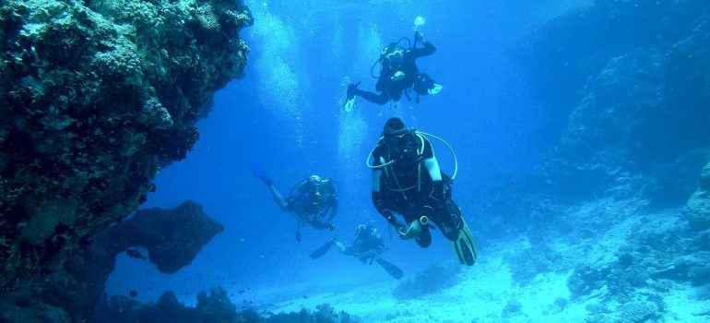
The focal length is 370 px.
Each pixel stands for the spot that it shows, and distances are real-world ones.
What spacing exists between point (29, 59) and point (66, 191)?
102 cm

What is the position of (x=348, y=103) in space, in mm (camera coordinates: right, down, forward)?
(-235, -1957, 12648)

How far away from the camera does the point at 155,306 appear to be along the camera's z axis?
30.6ft

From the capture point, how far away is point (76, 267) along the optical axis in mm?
7168

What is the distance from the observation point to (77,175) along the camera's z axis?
9.59 ft

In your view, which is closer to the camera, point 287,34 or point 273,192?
point 273,192

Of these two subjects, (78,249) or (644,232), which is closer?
(78,249)

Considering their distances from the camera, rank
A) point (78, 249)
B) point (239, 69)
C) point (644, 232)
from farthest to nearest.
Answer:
point (644, 232) → point (239, 69) → point (78, 249)

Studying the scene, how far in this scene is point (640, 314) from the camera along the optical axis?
987cm

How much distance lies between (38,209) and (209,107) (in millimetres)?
6582

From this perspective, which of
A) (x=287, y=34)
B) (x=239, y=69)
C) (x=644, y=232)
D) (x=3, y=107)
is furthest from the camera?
(x=287, y=34)

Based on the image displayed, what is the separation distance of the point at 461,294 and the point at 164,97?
1579 centimetres

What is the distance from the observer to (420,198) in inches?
226

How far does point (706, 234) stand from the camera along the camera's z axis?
11109mm

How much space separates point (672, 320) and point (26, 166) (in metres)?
13.1

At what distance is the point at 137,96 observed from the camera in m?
3.12

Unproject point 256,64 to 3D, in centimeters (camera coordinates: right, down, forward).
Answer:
(-1418, -1405, 5378)

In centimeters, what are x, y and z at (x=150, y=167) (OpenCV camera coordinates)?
(-230, 7, 420)

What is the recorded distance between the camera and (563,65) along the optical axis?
115 feet

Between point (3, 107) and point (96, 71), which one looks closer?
point (3, 107)

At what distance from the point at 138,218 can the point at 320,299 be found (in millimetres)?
16673

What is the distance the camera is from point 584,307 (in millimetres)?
11891

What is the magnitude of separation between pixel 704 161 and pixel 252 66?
50.4m
